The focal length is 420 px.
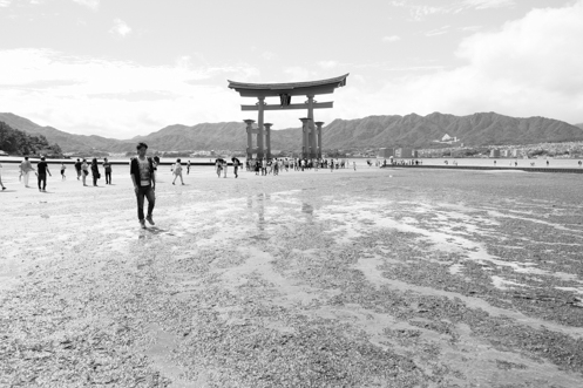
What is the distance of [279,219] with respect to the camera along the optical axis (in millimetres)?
10717

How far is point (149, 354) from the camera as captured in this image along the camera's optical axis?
3.17 metres

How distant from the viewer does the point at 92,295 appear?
4.53m

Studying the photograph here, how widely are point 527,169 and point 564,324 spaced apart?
51.3 meters

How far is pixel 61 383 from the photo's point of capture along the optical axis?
2.71 metres

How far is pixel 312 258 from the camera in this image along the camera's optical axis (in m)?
6.56

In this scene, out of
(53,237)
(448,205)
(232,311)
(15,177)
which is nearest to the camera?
(232,311)

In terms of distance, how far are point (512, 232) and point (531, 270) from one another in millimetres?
3321

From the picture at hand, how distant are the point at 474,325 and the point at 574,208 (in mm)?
12366

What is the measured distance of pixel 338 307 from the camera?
434cm

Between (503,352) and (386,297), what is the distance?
1.53 metres

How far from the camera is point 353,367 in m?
3.00

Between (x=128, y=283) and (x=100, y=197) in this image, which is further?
(x=100, y=197)

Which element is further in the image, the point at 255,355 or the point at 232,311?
the point at 232,311

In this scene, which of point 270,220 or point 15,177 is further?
point 15,177

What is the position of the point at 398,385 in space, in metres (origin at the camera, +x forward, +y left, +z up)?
(2.76, -0.71, -1.28)

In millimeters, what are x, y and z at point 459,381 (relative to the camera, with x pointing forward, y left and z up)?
(2837, -1147, -1286)

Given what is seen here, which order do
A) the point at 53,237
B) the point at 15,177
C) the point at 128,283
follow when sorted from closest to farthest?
the point at 128,283
the point at 53,237
the point at 15,177

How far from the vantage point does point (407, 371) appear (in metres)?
2.97

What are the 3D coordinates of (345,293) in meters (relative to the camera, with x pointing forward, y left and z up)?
(4.81, -0.62, -1.16)

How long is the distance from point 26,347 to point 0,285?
2155 mm

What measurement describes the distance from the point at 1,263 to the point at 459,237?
26.0ft

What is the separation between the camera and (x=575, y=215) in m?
11.9
